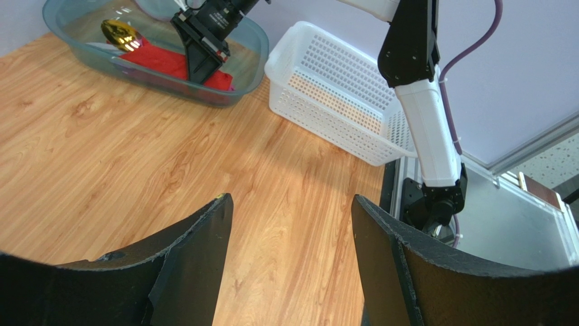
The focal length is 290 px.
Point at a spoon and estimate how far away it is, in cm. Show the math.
Position in the image: (123, 36)
Endpoints: (113, 45), (128, 25)
Span in the image = √((128 − 113)² + (45 − 25)²) = 25 px
Real span ≈ 4.3 cm
Depth = focal length × real span ÷ span in the image = 290 × 4.3 ÷ 25 = 49.9 cm
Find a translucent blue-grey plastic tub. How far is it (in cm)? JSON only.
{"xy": [75, 17], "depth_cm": 55.0}
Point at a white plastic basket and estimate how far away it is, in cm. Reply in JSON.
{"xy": [332, 95], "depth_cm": 74.2}
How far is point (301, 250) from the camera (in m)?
0.487
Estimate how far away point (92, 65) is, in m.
0.513
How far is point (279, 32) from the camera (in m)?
0.731
